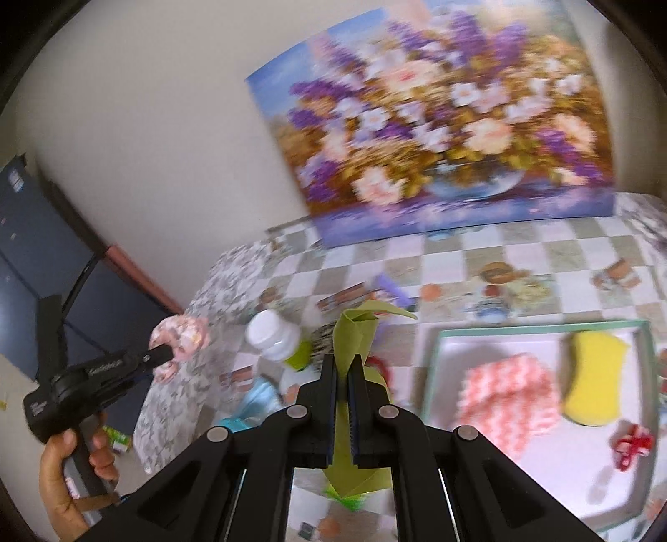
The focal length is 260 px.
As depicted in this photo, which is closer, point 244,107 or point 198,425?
point 198,425

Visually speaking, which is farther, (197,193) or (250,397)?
(197,193)

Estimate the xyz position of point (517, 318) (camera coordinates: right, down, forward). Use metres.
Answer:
(0.224, 0.052, 0.251)

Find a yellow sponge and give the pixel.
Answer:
(595, 375)

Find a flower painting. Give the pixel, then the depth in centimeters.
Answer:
(438, 125), 31.5 centimeters

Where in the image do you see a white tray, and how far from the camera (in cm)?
(459, 346), 26.7 cm

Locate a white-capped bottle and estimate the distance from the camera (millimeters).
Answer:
(275, 340), 301 millimeters

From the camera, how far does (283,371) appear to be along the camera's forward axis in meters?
0.374

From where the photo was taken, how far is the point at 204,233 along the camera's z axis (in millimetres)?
818

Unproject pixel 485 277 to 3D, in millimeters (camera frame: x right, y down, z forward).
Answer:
(209, 5, 310)

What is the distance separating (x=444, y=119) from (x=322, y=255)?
34.7 centimetres

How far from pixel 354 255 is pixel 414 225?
122 mm

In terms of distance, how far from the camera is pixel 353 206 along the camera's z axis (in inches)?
17.72

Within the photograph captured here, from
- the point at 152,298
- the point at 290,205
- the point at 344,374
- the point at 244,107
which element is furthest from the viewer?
the point at 152,298

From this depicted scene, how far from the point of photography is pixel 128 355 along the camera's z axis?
15.6cm

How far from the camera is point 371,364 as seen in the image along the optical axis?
0.298 m

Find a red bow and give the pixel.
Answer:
(632, 444)

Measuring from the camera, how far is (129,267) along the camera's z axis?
119.9 centimetres

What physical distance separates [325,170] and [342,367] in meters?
0.392

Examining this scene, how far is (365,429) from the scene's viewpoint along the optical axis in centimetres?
6.8

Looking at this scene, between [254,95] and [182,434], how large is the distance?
678 mm

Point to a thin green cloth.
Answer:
(353, 338)

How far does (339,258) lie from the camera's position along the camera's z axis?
491 millimetres
